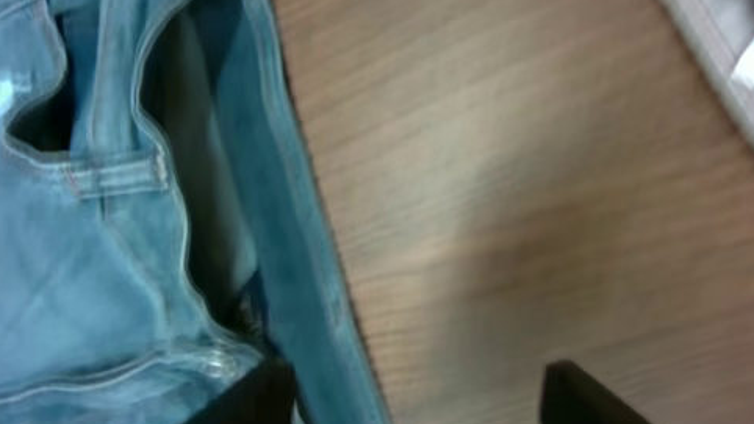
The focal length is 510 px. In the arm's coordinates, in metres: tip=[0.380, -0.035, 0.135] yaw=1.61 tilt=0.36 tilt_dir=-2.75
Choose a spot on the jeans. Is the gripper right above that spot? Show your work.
Jeans: pixel (127, 246)
Where the gripper would land: (457, 246)
Gap right in the image ≈ -0.160 m
Gap up in the image ≈ -0.003 m
Image right, in the arm's axes = (cos(yaw), sin(yaw)) = (cos(1.61), sin(1.61)) = (-0.039, 0.999)
Image up, in the arm's axes = (-sin(yaw), cos(yaw)) = (-0.999, -0.039)
Move = gap right · image right + gap up · image up = -0.160 · (-0.039, 0.999) + (-0.003) · (-0.999, -0.039) = (0.009, -0.160) m
Goal = tip + move = (0.380, -0.035) + (0.009, -0.160) = (0.389, -0.195) m
Distance to move = √(0.009² + (-0.160)²) = 0.160 m
Lined up (within 0.02 m)? 0.160 ≥ 0.02, so no
